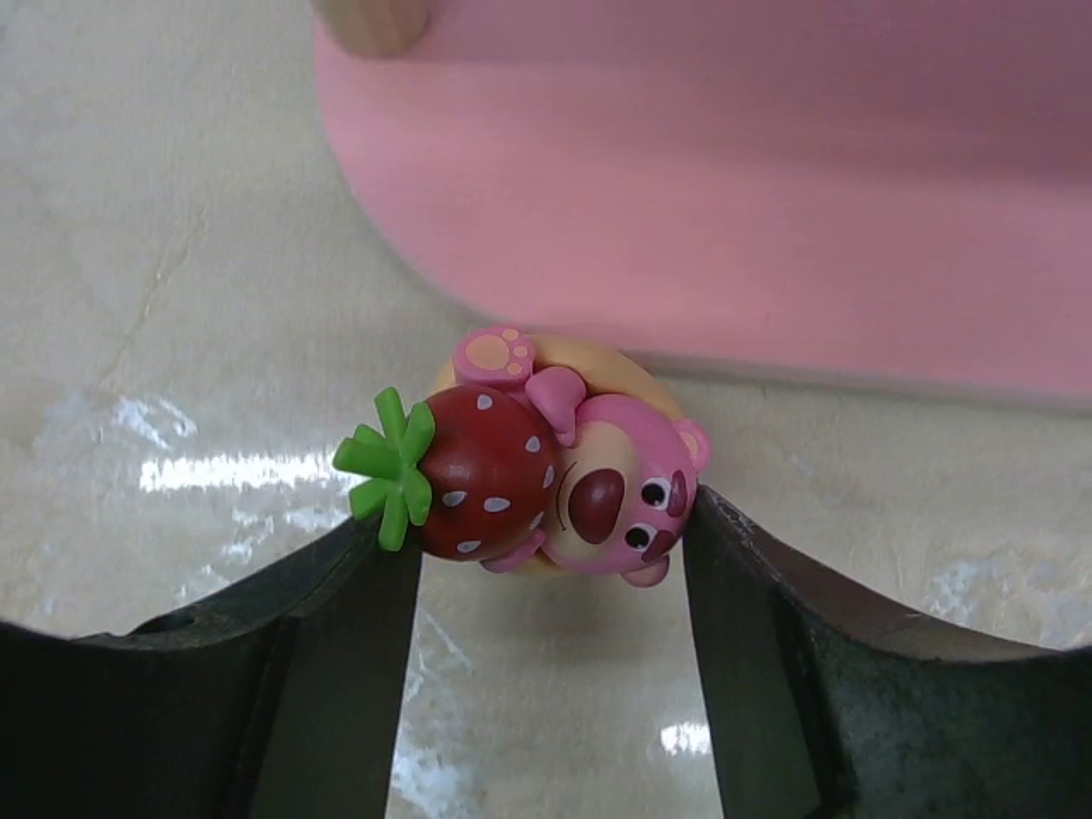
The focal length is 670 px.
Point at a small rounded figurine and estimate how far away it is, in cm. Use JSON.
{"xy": [548, 459], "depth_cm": 12.2}
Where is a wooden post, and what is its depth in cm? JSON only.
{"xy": [365, 26], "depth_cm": 17.2}
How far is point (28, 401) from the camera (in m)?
0.196
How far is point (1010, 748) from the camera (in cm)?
4.6
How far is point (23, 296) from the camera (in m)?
0.201
